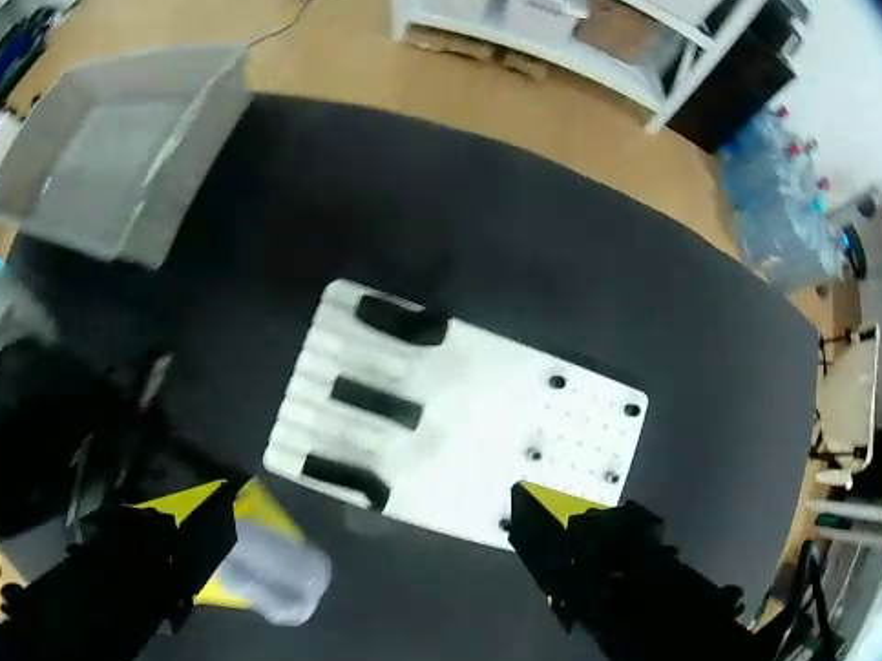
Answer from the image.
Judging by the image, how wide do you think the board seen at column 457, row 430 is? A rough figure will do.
Just about 6 in.
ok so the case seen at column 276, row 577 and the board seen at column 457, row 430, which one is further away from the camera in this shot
The board, it's more distant.
